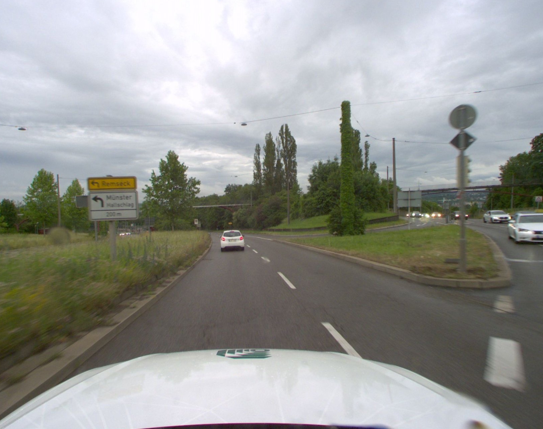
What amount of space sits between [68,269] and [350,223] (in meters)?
25.7

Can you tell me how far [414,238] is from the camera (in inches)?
791

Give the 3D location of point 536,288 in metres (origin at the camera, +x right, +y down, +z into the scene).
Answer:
(5.67, 1.60, 7.63)

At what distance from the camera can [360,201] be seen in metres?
52.5

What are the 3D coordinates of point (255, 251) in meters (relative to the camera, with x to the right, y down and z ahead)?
(-1.19, 2.39, 21.36)

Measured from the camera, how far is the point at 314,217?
5071 cm

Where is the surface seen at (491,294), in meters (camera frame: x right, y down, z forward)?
(4.52, 1.66, 7.24)

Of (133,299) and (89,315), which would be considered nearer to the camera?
(89,315)

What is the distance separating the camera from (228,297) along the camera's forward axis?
719 centimetres

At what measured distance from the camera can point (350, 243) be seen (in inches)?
784

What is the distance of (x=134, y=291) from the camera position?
7037 millimetres

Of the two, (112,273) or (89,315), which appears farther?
(112,273)

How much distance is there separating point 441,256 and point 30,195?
195ft

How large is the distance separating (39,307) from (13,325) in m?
0.31

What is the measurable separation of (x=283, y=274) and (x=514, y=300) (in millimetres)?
5822

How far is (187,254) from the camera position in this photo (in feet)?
45.6

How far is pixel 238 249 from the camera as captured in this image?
23088 millimetres

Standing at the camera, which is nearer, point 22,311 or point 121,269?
point 22,311

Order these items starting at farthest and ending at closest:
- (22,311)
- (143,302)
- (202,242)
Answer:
(202,242)
(143,302)
(22,311)

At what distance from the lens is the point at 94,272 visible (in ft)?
19.7

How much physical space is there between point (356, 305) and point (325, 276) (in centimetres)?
357

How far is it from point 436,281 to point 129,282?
7272 millimetres

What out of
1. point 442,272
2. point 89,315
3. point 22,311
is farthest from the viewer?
point 442,272
